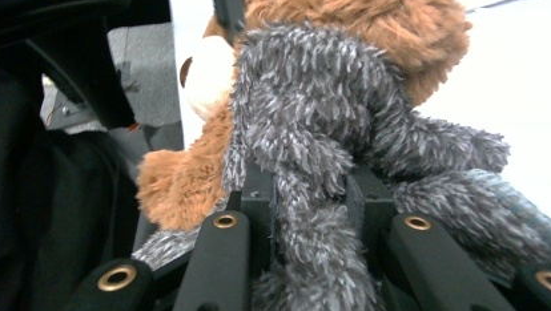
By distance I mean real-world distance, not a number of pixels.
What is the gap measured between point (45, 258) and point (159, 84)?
1217 mm

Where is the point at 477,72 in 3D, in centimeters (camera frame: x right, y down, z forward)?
(17.6, -7.3, 25.1)

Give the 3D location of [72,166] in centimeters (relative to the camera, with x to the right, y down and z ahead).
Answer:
(-21.2, 1.2, 29.9)

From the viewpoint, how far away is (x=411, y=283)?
0.186 ft

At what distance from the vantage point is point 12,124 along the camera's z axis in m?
0.27

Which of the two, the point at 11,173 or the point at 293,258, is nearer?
the point at 293,258

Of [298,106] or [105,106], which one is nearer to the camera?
[298,106]

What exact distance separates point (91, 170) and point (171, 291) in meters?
0.30

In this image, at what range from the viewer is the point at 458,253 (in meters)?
0.06

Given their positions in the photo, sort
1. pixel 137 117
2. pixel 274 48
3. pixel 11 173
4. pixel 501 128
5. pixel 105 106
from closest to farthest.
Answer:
pixel 274 48 → pixel 501 128 → pixel 11 173 → pixel 105 106 → pixel 137 117

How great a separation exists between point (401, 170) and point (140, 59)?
1.62 metres

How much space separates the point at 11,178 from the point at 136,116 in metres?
1.08

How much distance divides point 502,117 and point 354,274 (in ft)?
0.76

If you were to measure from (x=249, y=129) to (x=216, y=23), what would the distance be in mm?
134

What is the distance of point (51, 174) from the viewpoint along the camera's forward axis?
0.28 metres

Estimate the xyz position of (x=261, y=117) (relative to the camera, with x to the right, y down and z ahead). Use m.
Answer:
(-0.005, -0.012, 0.094)

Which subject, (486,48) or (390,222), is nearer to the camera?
(390,222)

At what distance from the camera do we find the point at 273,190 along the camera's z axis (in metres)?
0.08

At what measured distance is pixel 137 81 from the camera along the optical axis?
136.1 centimetres

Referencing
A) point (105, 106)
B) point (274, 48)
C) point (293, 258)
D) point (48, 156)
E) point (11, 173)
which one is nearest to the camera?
point (293, 258)

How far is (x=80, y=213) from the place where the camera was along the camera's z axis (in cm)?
27.2

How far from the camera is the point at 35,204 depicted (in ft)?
0.83

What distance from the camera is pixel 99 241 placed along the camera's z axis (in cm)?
27.4
